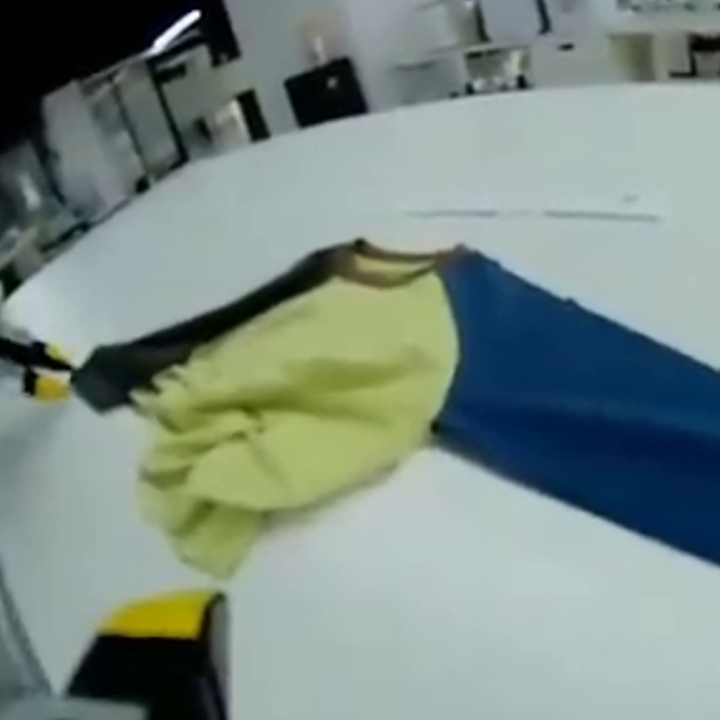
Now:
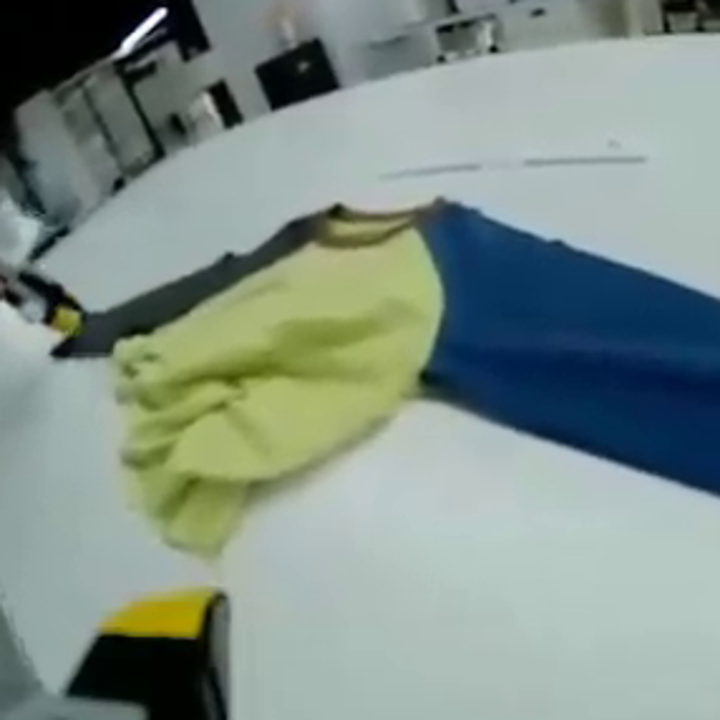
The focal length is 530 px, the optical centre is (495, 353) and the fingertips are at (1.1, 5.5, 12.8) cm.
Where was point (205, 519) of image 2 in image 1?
[219, 543]
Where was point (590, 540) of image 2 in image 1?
[583, 592]
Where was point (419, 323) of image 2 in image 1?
[434, 373]
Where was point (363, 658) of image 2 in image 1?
[362, 682]
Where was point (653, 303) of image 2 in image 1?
[656, 369]
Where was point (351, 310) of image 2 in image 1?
[369, 354]
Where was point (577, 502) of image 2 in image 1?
[573, 557]
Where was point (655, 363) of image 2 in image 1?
[653, 430]
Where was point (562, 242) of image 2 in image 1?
[575, 302]
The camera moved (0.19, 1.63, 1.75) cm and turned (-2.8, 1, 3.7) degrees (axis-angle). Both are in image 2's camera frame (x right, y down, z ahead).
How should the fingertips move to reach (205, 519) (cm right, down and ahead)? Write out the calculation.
Same point in image 1: (219, 543)
Lens distortion: too large to triangulate
Depth by eye: about 25.3 cm
Right of the camera: about -16.2 cm
Down from the camera: about 9.2 cm
Offset = (right, down, depth) - fingertips = (-16.2, 9.2, 25.3) - (1.1, 5.5, 12.8) = (-17.3, 3.7, 12.5) cm
Is that point where the fingertips would close? no
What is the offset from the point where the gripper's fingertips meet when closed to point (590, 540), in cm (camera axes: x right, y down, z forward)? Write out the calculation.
Same point in image 1: (583, 592)
Lens distortion: too large to triangulate
Depth by eye: about 19.2 cm
Right of the camera: about 3.6 cm
Down from the camera: about 7.1 cm
Offset = (right, down, depth) - fingertips = (3.6, 7.1, 19.2) - (1.1, 5.5, 12.8) = (2.5, 1.6, 6.4) cm
Is that point where the fingertips would close? no
